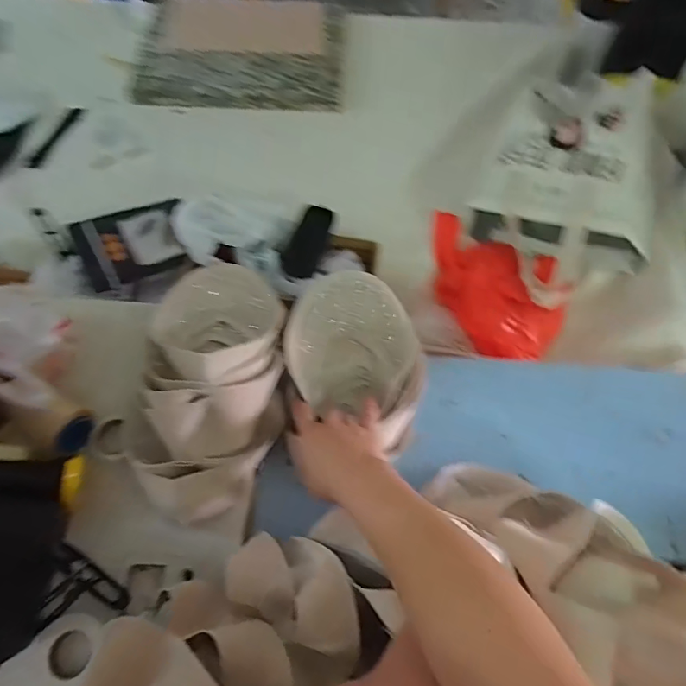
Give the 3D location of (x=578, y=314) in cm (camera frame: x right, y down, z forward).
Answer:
(36.8, -4.5, 76.2)

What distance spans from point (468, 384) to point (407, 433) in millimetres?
117

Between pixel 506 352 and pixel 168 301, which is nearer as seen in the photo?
pixel 168 301

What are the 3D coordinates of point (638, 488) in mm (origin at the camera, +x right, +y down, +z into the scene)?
(356, 175, 586)

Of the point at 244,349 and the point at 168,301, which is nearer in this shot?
the point at 244,349

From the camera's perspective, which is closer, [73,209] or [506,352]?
[506,352]

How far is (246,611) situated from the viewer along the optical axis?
0.424 m

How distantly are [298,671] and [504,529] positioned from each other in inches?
8.42

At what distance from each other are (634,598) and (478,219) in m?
0.536

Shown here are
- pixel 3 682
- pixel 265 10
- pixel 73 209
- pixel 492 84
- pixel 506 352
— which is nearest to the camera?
pixel 3 682

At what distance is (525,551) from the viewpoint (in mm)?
415

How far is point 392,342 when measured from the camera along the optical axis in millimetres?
589

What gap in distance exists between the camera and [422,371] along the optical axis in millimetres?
580

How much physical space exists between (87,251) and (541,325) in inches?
27.06

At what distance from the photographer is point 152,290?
0.758 m

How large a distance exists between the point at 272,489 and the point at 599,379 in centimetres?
49.6

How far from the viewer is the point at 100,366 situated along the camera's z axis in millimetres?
615

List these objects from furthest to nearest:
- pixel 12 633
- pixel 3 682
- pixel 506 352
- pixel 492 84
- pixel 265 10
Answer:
pixel 265 10
pixel 492 84
pixel 506 352
pixel 3 682
pixel 12 633

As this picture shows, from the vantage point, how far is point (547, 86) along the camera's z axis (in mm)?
897

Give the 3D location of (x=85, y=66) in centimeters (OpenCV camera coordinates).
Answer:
(-53.1, -57.0, 100.4)

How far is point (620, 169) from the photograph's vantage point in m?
0.664

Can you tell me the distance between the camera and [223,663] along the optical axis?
387 millimetres

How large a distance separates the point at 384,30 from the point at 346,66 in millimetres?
90
